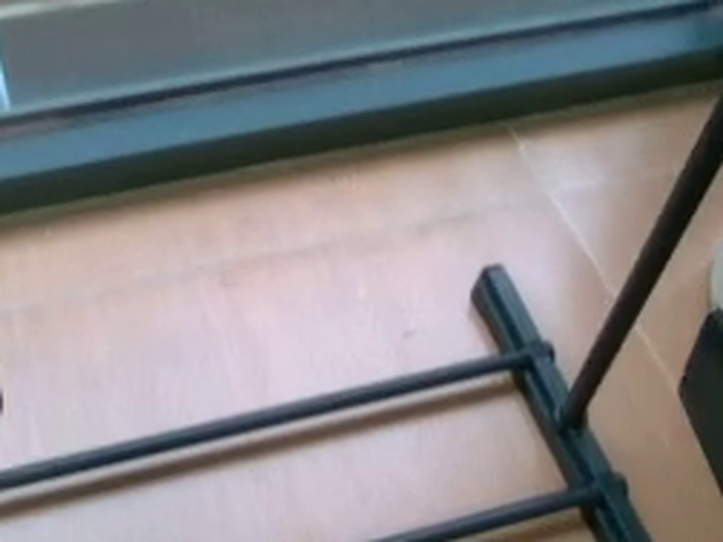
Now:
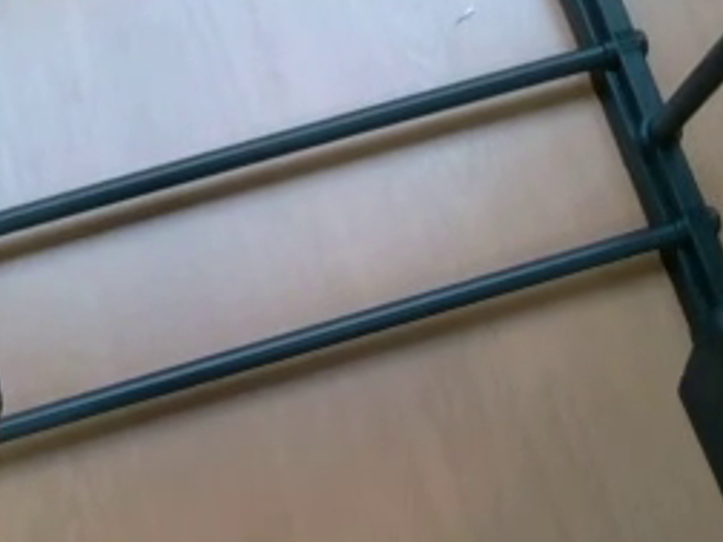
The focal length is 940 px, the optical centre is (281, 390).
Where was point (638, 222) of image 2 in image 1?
[559, 485]
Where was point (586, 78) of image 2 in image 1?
[509, 377]
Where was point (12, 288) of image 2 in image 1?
[32, 530]
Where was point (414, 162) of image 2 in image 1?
[372, 438]
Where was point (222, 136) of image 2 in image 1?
[214, 415]
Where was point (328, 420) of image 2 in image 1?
out of view
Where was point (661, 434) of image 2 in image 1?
out of view
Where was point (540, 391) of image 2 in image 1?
out of view
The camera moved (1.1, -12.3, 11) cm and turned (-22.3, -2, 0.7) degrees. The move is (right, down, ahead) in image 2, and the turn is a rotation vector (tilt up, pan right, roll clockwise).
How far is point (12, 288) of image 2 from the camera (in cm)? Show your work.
Match in image 1: (32, 530)
Lens distortion: small
Without the rotation = (32, 530) rotated by (22.3, 2, -0.7) degrees = (63, 162)
Shift in y = 162 − 288 = -126 px
Pixels from centre = 162 − 390 = -228 px
Depth = (focal length × move down − pixels from centre × move ahead) / shift = (940 × (-12.3) − (-228) × 11) / (-126) = (-11562 − (-2508)) / (-126) = -9054 / (-126) = 71.9 cm
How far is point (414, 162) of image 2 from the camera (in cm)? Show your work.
Match in image 1: (372, 438)
Lens distortion: small
Without the rotation = (372, 438) rotated by (22.3, 2, -0.7) degrees = (410, 57)
Shift in y = 57 − 162 = -105 px
Pixels from centre = 57 − 390 = -333 px
Depth = (focal length × move down − pixels from centre × move ahead) / shift = (940 × (-12.3) − (-333) × 11) / (-105) = (-11562 − (-3663)) / (-105) = -7899 / (-105) = 75.2 cm
